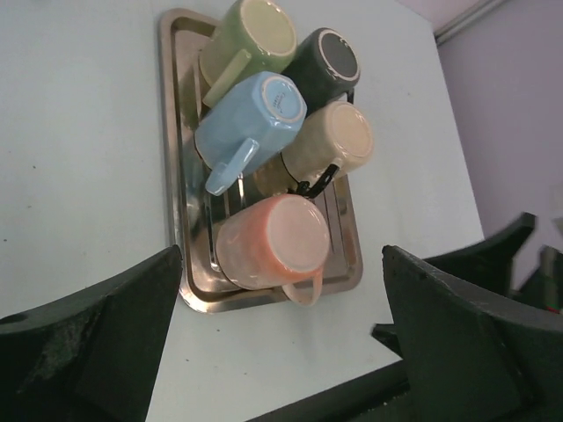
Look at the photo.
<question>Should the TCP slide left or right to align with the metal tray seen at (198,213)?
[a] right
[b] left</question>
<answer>[b]</answer>
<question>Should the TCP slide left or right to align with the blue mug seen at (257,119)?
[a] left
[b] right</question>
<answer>[a]</answer>
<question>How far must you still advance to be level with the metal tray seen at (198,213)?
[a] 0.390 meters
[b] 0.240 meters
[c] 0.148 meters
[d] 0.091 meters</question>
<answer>[c]</answer>
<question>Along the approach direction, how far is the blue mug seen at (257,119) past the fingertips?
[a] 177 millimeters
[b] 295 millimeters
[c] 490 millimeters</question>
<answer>[a]</answer>
